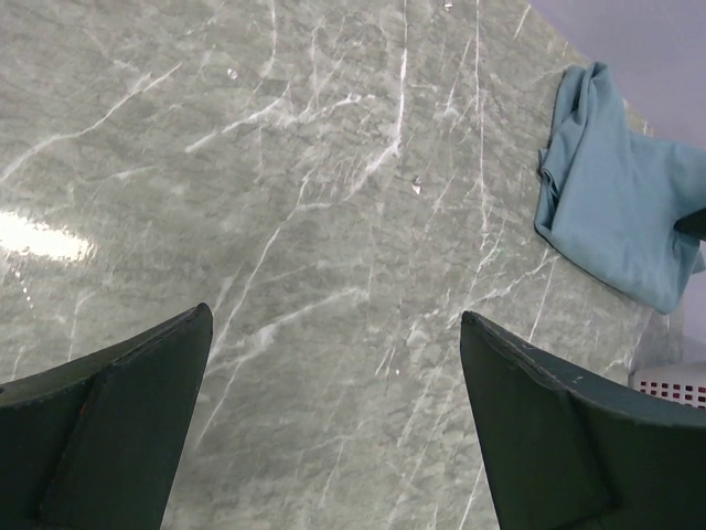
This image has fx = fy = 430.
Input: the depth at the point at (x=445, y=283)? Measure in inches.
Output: Its depth is about 15.5 inches.
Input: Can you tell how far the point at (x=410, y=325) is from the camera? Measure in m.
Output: The point at (x=410, y=325) sits about 0.366 metres away.
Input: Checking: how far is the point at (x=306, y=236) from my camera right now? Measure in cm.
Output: Roughly 31.6 centimetres from the viewpoint.
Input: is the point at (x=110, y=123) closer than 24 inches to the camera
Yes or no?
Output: yes
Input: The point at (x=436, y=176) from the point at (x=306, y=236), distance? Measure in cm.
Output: Roughly 15.0 centimetres.
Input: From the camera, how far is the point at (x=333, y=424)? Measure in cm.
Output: The point at (x=333, y=424) sits about 31.8 centimetres away.
